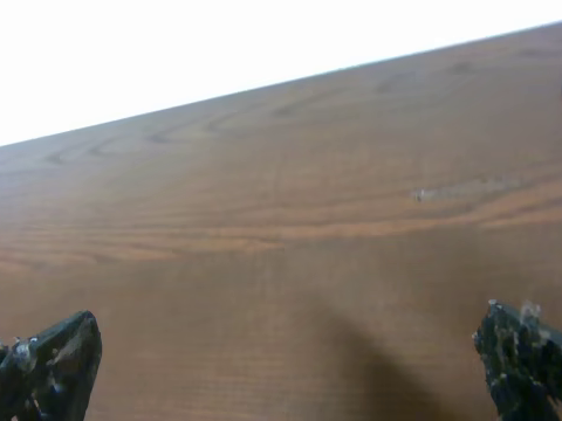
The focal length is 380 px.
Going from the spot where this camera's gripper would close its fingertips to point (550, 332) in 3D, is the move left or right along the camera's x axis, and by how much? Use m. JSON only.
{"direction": "right", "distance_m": 0.055}

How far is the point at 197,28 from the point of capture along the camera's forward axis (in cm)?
55.5

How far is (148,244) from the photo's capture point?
0.372 meters

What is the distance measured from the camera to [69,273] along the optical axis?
0.373m

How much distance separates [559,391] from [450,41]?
0.555 m

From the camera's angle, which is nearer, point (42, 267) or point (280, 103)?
point (42, 267)

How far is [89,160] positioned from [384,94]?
0.435 m

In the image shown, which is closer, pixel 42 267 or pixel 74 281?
pixel 74 281

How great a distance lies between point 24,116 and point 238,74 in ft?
1.418

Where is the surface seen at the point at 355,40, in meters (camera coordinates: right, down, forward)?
(0.106, -0.242, 0.537)

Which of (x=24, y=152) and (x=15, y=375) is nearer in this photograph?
(x=15, y=375)

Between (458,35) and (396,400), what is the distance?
496mm

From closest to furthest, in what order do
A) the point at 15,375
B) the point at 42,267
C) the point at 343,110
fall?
the point at 15,375
the point at 42,267
the point at 343,110

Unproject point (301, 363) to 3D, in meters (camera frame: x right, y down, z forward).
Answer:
(0.013, 0.095, 0.237)

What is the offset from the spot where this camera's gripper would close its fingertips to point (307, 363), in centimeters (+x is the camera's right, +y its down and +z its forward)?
(1.7, 6.0, 14.1)

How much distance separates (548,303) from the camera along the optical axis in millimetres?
221

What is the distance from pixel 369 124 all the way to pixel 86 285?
13.17 inches

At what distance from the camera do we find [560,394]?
0.069 m

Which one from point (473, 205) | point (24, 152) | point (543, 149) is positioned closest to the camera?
point (473, 205)

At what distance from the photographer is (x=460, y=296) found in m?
0.240

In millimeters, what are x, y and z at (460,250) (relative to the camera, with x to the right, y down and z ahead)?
(126, 28, 266)

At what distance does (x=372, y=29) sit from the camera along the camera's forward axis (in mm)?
524

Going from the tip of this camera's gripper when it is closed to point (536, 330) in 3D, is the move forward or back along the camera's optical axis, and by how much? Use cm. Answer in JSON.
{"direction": "back", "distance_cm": 1.9}

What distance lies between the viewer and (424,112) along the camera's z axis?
1.356 ft

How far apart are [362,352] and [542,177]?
0.202 metres

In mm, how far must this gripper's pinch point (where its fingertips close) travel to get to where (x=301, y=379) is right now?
151

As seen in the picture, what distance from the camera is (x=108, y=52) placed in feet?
1.962
